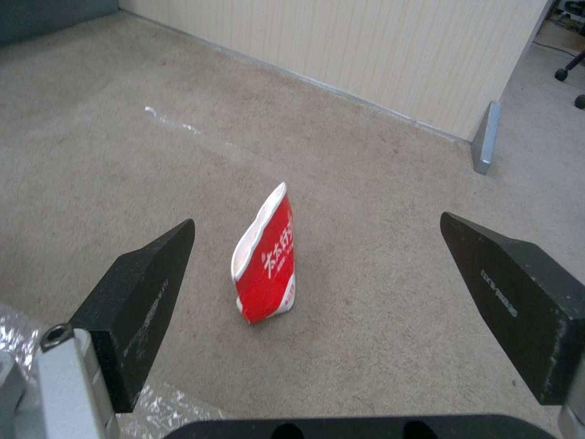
the depth at the cup at (267, 263)? I need it in inches. No need to be exact. 15
Distance of the spot at pixel (239, 319) from the lens? I need it in inches. No need to be exact. 15
Which is nearer in depth, the spot at pixel (488, 154) or the spot at pixel (291, 376)? spot at pixel (291, 376)
The spot at pixel (362, 185) is how far from the camera? I need it in inches. No need to be exact. 25
I need to know if the spot at pixel (189, 162) is closer than 30 inches to the camera. Answer yes or no. Yes.
Pick the farther one: the spot at pixel (211, 375) or the spot at pixel (118, 99). spot at pixel (118, 99)
The spot at pixel (362, 185) from the cup at (267, 263), distance? I need it in inches. No need to be exact. 13
